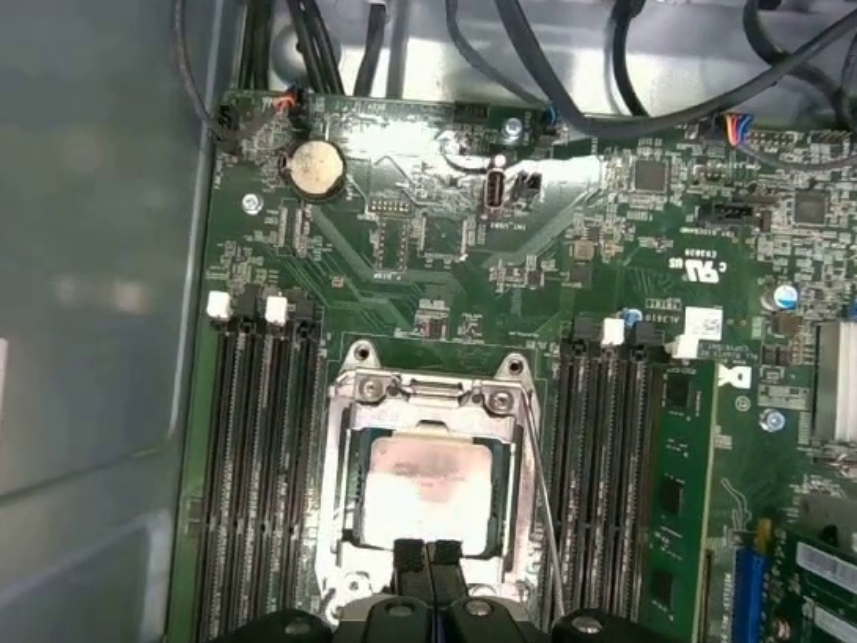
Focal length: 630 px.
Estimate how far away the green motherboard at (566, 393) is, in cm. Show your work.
Physical span ≈ 22.4 cm
Edge pixels: (193, 371), (812, 408)
Span in the image = √((812 − 193)² + (408 − 371)²) = 620 px
Distance = focal length × physical span / span in the image = 630 × 22.4 / 620 = 22.8 cm
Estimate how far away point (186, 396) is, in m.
0.230
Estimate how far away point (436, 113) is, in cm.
23.3
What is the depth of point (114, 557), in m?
0.191
